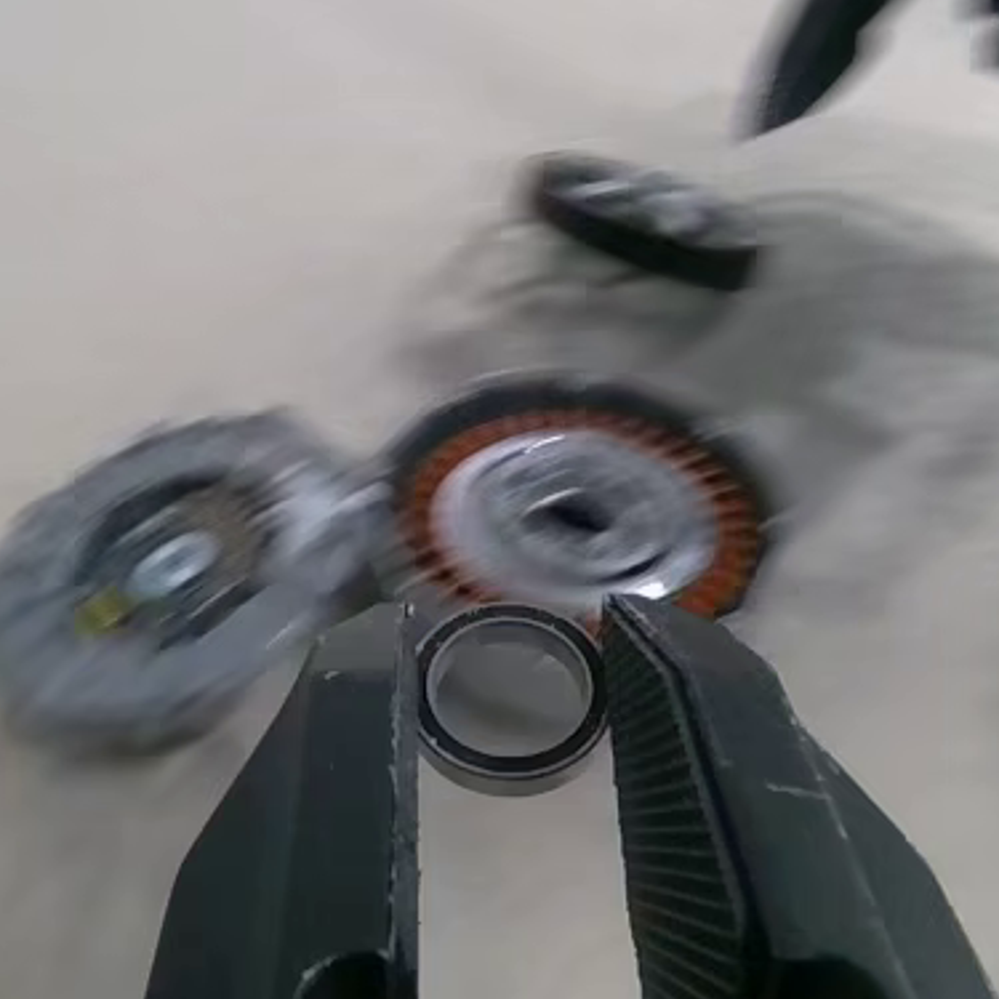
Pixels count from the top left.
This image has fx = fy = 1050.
I'd like the real length of the spoked rotor, please. [cm] A rough figure will do. Tell me briefly. Answer: Based on the photo, the length of the spoked rotor is estimated at 8 centimetres.
